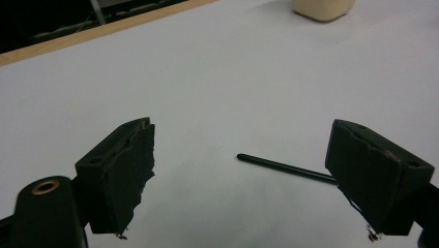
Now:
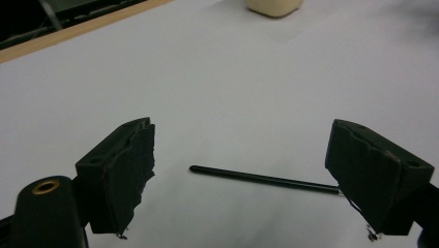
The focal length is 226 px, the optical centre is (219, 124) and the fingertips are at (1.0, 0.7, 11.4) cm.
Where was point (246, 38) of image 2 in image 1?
[292, 40]
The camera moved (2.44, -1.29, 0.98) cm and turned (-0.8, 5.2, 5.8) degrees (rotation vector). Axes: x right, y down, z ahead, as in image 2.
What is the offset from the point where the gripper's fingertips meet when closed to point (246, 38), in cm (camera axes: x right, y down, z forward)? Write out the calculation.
In image 1: (292, 40)
Lens distortion: small
With the camera's turn undone = (292, 40) rotated by (0.8, -5.2, -5.8) degrees = (262, 33)
Disparity in x = 262 - 246 = 16 px
Pixels from centre = 262 - 219 = 43 px
Depth = (focal length * move right - pixels from centre * move ahead) / disparity = (226 * 2.44 - 43 * 0.98) / 16 = (551.44 - 42.14) / 16 = 509.3 / 16 = 31.8 cm
Right of the camera = (x - centre x) * depth / focal length = (246 - 219) * 31.8 / 226 = 3.8 cm
Down from the camera = (y - centre y) * depth / focal length = (38 - 124) * 31.8 / 226 = -12.1 cm
Offset = (right, down, depth) - fingertips = (3.8, -12.1, 31.8) - (1.0, 0.7, 11.4) = (2.8, -12.8, 20.4) cm
If I closed now, would that point be between the fingertips? no
